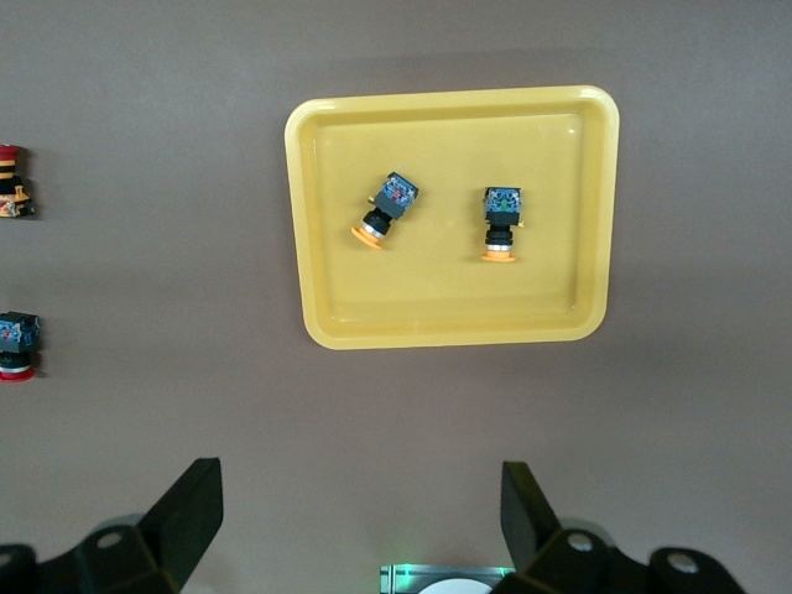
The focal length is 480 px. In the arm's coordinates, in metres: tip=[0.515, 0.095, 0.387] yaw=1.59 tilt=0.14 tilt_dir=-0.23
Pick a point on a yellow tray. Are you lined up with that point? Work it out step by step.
Yellow tray: at (418, 291)
Going straight down, the gripper lands at: (397, 265)
Gap right in the image ≈ 0.024 m
Gap up in the image ≈ -0.030 m
Image right, in the arm's axes = (cos(yaw), sin(yaw)) = (cos(1.59), sin(1.59)) = (-0.019, 1.000)
Image up, in the arm's axes = (-sin(yaw), cos(yaw)) = (-1.000, -0.019)
Move = gap right · image right + gap up · image up = 0.024 · (-0.019, 1.000) + (-0.030) · (-1.000, -0.019) = (0.030, 0.025) m
Goal = tip + move = (0.515, 0.095) + (0.030, 0.025) = (0.545, 0.120) m
Length of the move = √(0.030² + 0.025²) = 0.039 m
Lined up (within 0.02 m)? 0.039 ≥ 0.02, so no
